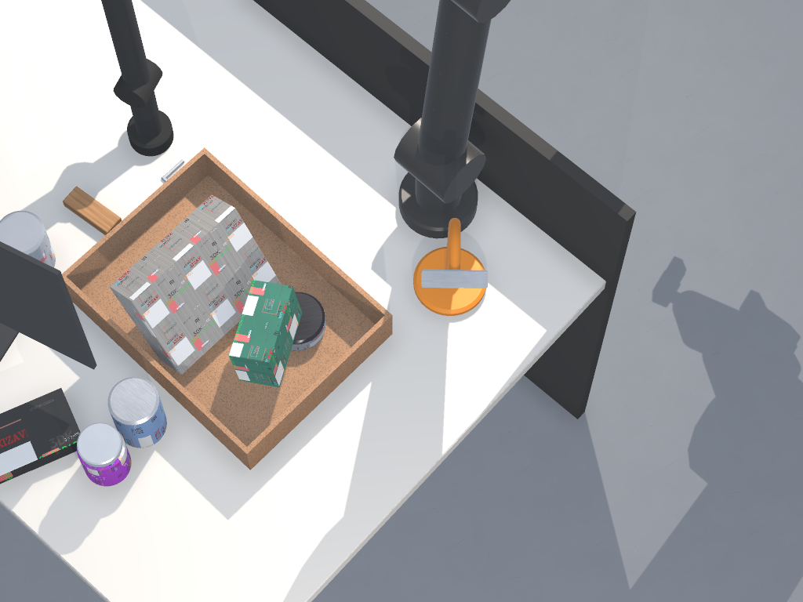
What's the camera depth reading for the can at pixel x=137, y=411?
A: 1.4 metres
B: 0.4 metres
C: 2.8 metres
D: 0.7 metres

C: 2.8 metres

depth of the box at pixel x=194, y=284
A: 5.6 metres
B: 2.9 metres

B: 2.9 metres

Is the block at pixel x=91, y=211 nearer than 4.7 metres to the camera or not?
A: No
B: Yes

B: Yes

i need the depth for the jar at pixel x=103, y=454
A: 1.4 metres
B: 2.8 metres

B: 2.8 metres

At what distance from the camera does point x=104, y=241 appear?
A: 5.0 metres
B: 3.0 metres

B: 3.0 metres

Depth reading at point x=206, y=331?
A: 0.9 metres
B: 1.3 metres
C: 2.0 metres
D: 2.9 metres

D: 2.9 metres

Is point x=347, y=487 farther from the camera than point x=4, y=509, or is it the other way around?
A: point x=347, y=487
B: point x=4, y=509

B: point x=4, y=509

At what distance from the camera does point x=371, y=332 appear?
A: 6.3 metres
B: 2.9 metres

B: 2.9 metres

